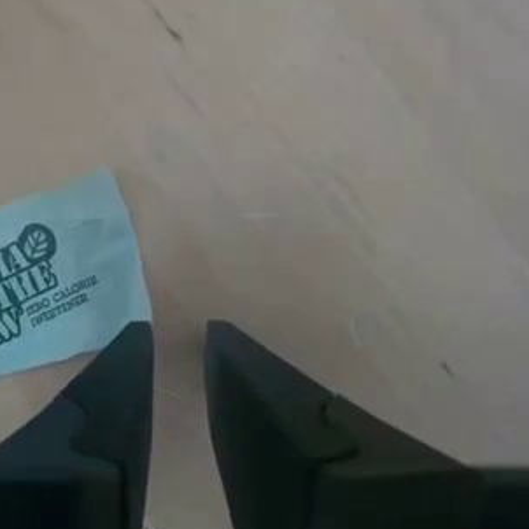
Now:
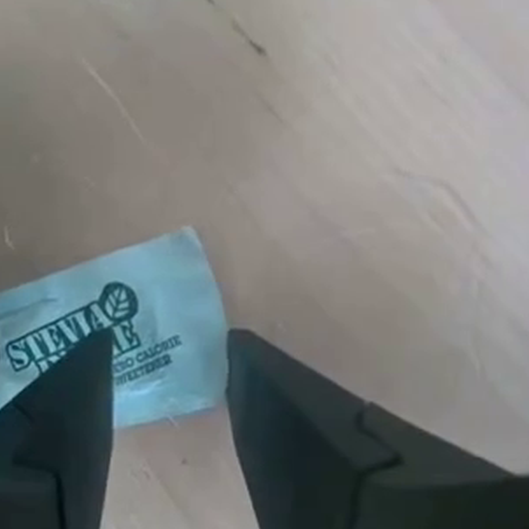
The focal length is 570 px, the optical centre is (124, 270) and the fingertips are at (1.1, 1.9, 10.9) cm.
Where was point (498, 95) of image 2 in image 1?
[383, 94]
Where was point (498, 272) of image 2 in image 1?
[380, 257]
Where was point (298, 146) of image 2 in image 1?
[206, 125]
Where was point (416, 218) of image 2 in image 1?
[309, 200]
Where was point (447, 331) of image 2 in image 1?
[334, 309]
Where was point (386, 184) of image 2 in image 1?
[283, 166]
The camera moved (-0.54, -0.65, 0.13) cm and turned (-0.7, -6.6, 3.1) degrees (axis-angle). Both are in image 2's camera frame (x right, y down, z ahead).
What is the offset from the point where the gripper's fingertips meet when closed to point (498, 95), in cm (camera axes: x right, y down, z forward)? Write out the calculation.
In image 1: (383, 94)
Lens distortion: small
Corrected for the turn = (383, 94) rotated by (0.7, 6.6, -3.1) degrees = (457, 59)
Parallax in x = 457 − 498 = -41 px
Pixels from centre = 457 − 124 = 333 px
Depth = (focal length × move right − pixels from centre × move ahead) / parallax = (570 × (-0.54) − 333 × 0.13) / (-41) = (-307.8 − 43.29) / (-41) = -351.09 / (-41) = 8.6 cm
Right of the camera = (x − centre x) × depth / focal length = (498 − 124) × 8.6 / 570 = 5.6 cm
Down from the camera = (y − centre y) × depth / focal length = (95 − 270) × 8.6 / 570 = -2.6 cm
Offset = (right, down, depth) − fingertips = (5.6, -2.6, 8.6) − (1.1, 1.9, 10.9) = (4.5, -4.5, -2.3) cm
Between the fingers? no
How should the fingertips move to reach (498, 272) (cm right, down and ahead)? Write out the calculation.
In image 1: (380, 257)
Lens distortion: small
Corrected for the turn = (380, 257) rotated by (0.7, 6.6, -3.1) degrees = (462, 232)
Parallax in y = 232 − 272 = -40 px
Pixels from centre = 232 − 270 = -38 px
Depth = (focal length × move down − pixels from centre × move ahead) / parallax = (570 × (-0.65) − (-38) × 0.13) / (-40) = (-370.5 − (-4.94)) / (-40) = -365.56 / (-40) = 9.1 cm
Right of the camera = (x − centre x) × depth / focal length = (498 − 124) × 9.1 / 570 = 6.0 cm
Down from the camera = (y − centre y) × depth / focal length = (272 − 270) × 9.1 / 570 = 0.0 cm
Offset = (right, down, depth) − fingertips = (6.0, 0.0, 9.1) − (1.1, 1.9, 10.9) = (4.9, -1.9, -1.8) cm
Between the fingers? no
